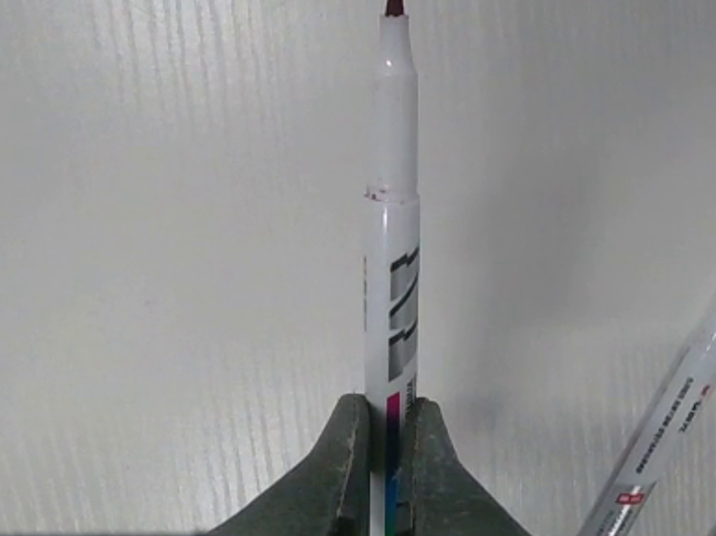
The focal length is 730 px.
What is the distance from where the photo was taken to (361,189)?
20.1cm

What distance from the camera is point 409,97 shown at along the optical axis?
0.399 ft

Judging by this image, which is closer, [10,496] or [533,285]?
[533,285]

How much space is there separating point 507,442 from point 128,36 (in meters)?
0.153

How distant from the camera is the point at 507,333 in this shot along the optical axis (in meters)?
0.200

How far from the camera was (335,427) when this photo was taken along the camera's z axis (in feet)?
0.418

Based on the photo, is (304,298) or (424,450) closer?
(424,450)

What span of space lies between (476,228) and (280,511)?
4.87 inches

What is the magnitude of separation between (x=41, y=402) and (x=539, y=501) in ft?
0.497

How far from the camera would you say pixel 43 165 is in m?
0.214

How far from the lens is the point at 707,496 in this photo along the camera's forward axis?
197 mm

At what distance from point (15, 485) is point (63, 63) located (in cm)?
12.7

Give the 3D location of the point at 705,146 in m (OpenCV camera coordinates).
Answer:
(0.092, -0.032, 0.186)

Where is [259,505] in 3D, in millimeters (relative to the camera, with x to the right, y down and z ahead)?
(-12, 30, 91)

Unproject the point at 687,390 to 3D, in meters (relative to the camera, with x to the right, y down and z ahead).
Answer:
(0.091, 0.034, 0.191)

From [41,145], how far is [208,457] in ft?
0.329

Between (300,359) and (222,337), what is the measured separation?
2.3cm

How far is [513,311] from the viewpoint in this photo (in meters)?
0.199

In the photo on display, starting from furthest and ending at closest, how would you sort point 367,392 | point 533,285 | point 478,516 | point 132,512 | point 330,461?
1. point 132,512
2. point 533,285
3. point 367,392
4. point 330,461
5. point 478,516

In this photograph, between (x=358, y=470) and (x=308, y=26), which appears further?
(x=308, y=26)

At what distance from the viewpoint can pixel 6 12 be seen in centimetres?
21.0

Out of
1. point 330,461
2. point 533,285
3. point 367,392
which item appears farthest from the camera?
point 533,285

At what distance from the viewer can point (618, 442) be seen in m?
0.199
